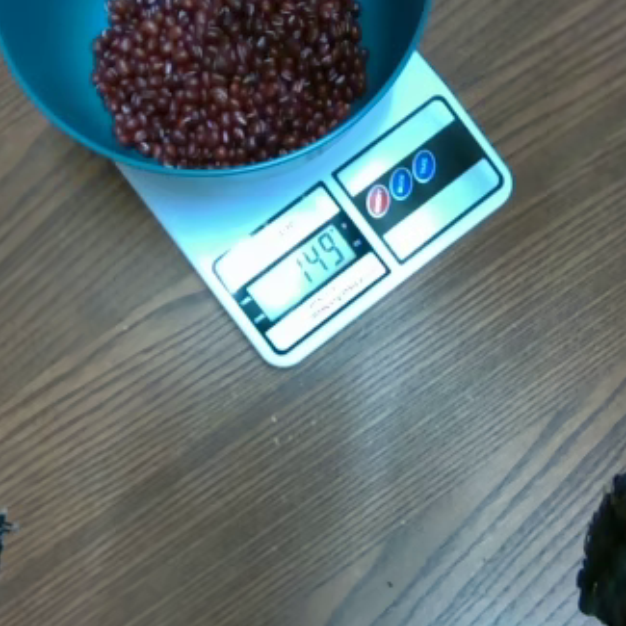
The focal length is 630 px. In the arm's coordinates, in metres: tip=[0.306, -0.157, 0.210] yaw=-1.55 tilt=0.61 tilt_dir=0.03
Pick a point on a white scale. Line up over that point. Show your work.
White scale: at (307, 235)
Spot straight below the gripper: (302, 433)
Error right in the picture ≈ 0.002 m
Error up in the picture ≈ 0.094 m
Picture right, in the arm's axes = (cos(yaw), sin(yaw)) = (cos(-1.55), sin(-1.55)) = (0.021, -1.000)
Picture up, in the arm's axes = (-sin(yaw), cos(yaw)) = (1.000, 0.021)
Move = error right × picture right + error up × picture up = 0.002 × (0.021, -1.000) + 0.094 × (1.000, 0.021) = (0.094, 0.000) m
New position = tip + move = (0.306, -0.157) + (0.094, 0.000) = (0.400, -0.157) m
Length of the move = √(0.094² + 0.000²) = 0.094 m
Lined up before moving (within 0.02 m)? 0.094 ≥ 0.02, so no
